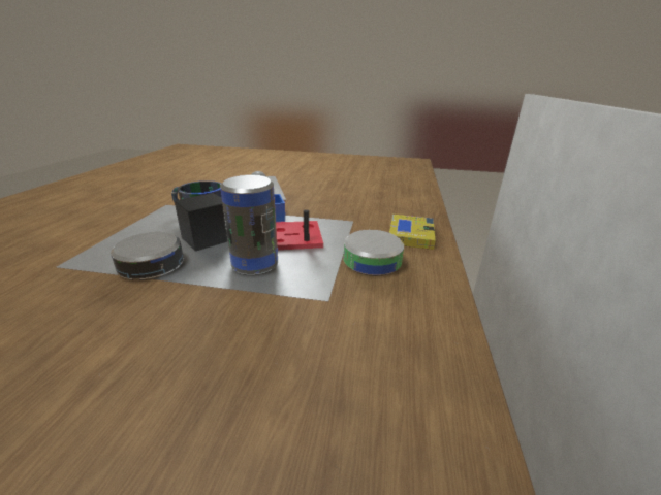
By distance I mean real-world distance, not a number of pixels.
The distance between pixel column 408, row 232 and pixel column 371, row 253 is 13.0 centimeters.
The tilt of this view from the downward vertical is 62 degrees.
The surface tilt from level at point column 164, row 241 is 0 degrees.
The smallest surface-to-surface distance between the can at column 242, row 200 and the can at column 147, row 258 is 6.9 centimeters.
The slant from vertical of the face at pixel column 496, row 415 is 90 degrees.
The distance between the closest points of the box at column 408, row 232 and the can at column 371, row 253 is 2.4 centimeters.
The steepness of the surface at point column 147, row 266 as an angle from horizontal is 90 degrees.
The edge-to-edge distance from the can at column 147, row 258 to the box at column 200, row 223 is 2.0 centimeters.
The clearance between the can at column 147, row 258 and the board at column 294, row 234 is 11.5 centimeters.
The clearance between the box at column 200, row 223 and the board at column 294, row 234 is 5.0 centimeters.
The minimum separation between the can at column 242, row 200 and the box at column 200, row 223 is 5.9 centimeters.
